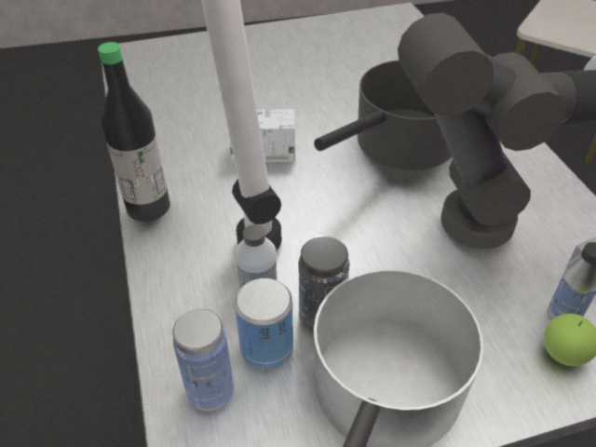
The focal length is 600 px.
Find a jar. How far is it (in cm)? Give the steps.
Position in the image: (203, 359)
Edge pixels: (179, 365), (228, 355)
Apparent size = √((228 - 179)² + (365 - 355)²) = 50 px
Actual size ≈ 5.8 cm
Distance from the camera = focal length · actual size / apparent size = 600 · 5.8 / 50 = 69.6 cm
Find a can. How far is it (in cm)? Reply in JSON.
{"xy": [264, 323], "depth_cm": 74.2}
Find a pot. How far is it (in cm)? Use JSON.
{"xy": [390, 130], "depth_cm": 106.4}
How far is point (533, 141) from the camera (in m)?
0.803
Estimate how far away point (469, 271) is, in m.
0.940
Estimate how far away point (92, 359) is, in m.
1.791
